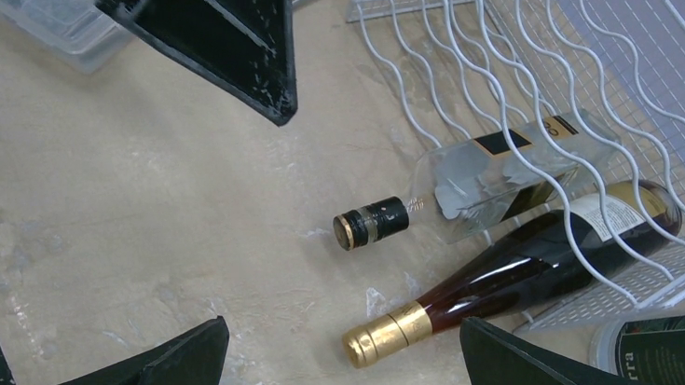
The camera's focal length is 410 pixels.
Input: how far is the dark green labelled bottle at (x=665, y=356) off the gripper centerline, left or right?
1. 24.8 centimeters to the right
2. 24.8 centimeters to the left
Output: 1
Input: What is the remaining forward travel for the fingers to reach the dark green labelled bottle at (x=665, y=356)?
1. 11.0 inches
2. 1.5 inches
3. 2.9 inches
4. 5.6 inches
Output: 3
